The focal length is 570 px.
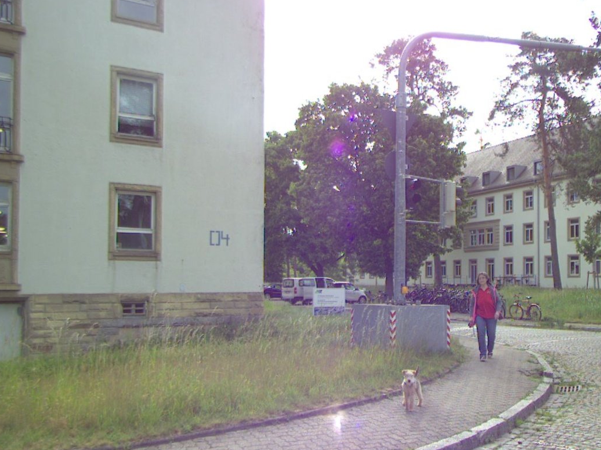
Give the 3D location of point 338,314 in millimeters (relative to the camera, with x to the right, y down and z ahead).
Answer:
(1259, 2824, 18544)

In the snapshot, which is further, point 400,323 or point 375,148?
point 375,148

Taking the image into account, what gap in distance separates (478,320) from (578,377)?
2.12 meters

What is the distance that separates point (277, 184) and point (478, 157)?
32.6 metres

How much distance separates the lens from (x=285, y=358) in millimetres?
8612

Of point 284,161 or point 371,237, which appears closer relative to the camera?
point 371,237

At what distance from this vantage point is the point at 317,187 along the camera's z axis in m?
31.6

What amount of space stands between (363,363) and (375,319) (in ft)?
5.73

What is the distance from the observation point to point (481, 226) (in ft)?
217

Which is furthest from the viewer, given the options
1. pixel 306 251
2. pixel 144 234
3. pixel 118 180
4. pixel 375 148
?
pixel 306 251

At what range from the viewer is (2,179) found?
1691 cm

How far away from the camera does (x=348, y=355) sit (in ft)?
28.5

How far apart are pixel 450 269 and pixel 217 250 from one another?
186ft

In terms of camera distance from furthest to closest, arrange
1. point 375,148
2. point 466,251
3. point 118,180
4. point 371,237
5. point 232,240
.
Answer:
point 466,251, point 371,237, point 375,148, point 232,240, point 118,180

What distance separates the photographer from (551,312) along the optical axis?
19.5 meters

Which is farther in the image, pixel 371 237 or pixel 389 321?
pixel 371 237

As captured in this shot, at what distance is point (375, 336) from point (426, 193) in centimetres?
2149

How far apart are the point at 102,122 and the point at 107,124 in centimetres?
14

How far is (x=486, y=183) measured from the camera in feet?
214

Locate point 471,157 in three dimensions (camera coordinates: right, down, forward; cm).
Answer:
(2349, -884, 7726)

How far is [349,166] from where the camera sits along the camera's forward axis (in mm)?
37476

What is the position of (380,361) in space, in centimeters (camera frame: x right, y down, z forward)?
(123, 200, 854)

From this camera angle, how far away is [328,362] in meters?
8.33
